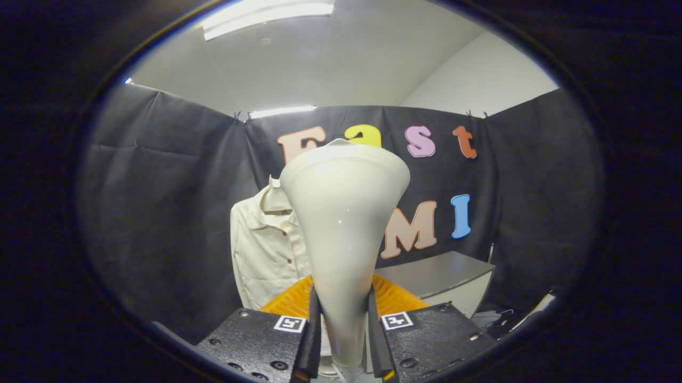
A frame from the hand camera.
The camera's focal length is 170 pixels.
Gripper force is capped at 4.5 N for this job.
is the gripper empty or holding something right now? It's holding a white object that flares out at the top.
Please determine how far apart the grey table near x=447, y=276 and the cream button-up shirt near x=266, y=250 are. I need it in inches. Approximately 24.1 inches.
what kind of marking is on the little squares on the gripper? black and white fiducial-style tags
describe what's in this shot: A gripper holds a smooth white flared object in front of a cream shirt, with a grey-topped surface and black cloth hung with colourful letters behind.
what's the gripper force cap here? 4.5 N
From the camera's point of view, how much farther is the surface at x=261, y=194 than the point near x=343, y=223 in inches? Roughly 15.8 inches.
